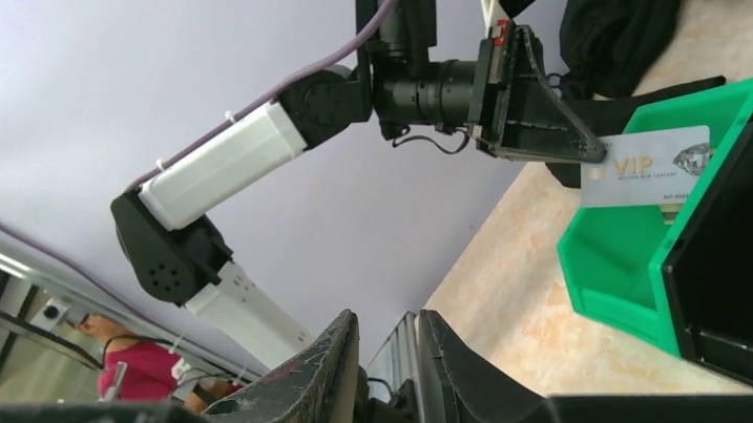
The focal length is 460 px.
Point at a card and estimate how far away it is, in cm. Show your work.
Position in the image: (648, 173)
Opposite edges: (643, 132), (647, 204)
Apparent span = √((647 - 643)² + (204 - 132)²) = 72 px
Physical span ≈ 5.3 cm
Distance = focal length · physical span / apparent span = 460 · 5.3 / 72 = 33.9 cm
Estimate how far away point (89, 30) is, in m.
0.700
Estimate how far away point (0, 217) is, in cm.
79.8
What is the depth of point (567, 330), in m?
0.450
